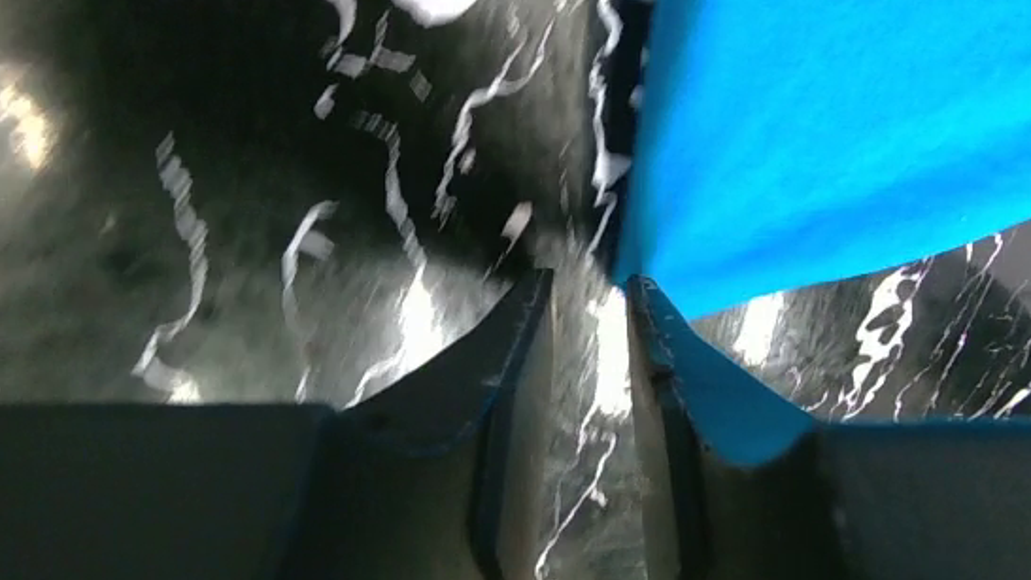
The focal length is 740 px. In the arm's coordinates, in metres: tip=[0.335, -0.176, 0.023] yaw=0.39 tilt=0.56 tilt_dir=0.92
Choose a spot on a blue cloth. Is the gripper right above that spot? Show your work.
Blue cloth: at (926, 31)
Spot straight below the gripper: (569, 266)
Gap right in the picture ~ 0.079 m
Gap up in the picture ~ 0.042 m
Picture right, in the arm's axes = (cos(yaw), sin(yaw)) = (cos(0.39), sin(0.39)) = (0.925, 0.380)
Picture up, in the arm's axes = (-sin(yaw), cos(yaw)) = (-0.380, 0.925)
Move = gap right * picture right + gap up * picture up = 0.079 * (0.925, 0.380) + 0.042 * (-0.380, 0.925) = (0.057, 0.069) m
Goal = tip + move = (0.335, -0.176) + (0.057, 0.069) = (0.392, -0.107) m
Distance to move = sqrt(0.057**2 + 0.069**2) = 0.089 m
Lined up (within 0.02 m)? 0.089 >= 0.02, so no
